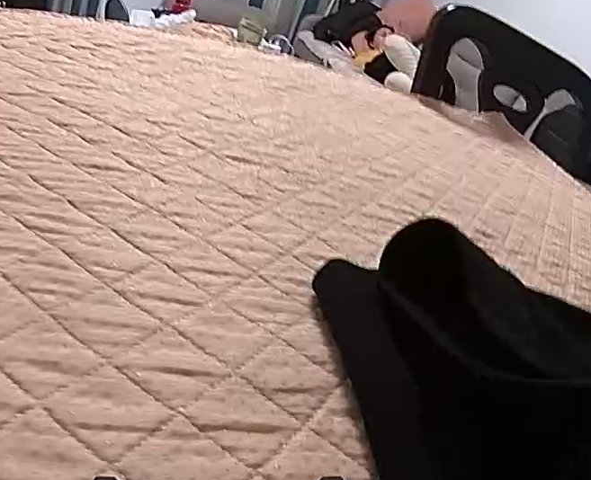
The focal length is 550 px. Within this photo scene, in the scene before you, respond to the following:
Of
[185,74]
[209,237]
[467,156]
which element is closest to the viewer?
[209,237]

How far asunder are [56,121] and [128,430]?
235 millimetres

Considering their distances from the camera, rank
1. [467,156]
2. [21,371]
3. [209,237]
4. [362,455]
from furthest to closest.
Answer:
[467,156] → [209,237] → [362,455] → [21,371]

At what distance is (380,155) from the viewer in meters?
0.467

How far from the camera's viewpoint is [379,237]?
1.064ft

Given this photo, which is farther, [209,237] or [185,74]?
[185,74]

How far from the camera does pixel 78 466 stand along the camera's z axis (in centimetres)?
13.3

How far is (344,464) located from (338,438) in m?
0.011

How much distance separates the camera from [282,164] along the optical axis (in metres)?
0.367

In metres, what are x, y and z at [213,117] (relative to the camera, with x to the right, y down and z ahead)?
(-0.059, -0.094, 0.410)

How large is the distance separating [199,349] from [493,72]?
802mm

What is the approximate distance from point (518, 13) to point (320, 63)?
1245mm

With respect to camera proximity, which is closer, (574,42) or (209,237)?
(209,237)

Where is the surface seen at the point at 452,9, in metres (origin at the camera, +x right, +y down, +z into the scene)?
(0.242, -0.355, 0.767)

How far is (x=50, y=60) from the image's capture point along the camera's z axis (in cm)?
42.7

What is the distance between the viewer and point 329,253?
28.6 centimetres

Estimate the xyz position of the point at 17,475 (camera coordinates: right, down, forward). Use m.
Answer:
(-0.073, 0.061, 0.122)

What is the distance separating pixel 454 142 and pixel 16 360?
0.580 m

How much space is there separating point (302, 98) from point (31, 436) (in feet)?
1.521

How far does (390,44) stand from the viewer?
2.676 metres

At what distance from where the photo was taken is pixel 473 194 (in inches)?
18.91

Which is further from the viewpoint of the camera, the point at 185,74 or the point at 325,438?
the point at 185,74

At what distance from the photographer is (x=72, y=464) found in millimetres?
132
